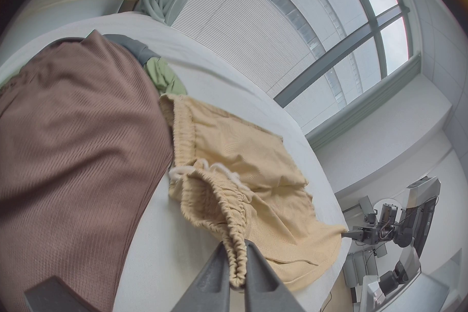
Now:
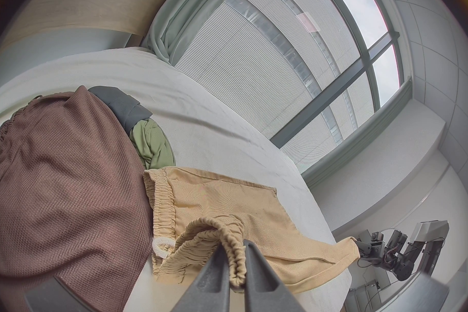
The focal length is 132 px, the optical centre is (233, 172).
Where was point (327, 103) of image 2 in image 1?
[332, 64]
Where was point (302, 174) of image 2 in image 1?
[304, 135]
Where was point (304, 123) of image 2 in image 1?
[308, 84]
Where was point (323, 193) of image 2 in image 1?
[325, 157]
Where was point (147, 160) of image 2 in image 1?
[162, 89]
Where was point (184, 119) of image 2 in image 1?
[189, 67]
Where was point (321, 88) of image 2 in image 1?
[325, 49]
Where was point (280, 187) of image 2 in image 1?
[285, 138]
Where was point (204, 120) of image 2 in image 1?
[209, 71]
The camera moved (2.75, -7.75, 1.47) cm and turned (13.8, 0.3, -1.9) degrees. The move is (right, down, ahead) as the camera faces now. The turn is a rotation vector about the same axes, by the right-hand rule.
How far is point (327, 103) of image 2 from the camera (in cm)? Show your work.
In image 1: (332, 64)
Lens distortion: too large to triangulate
Depth by eye ~ 113.4 cm
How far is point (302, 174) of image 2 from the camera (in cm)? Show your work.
In image 1: (304, 135)
Lens distortion: too large to triangulate
Depth by eye ~ 176.6 cm
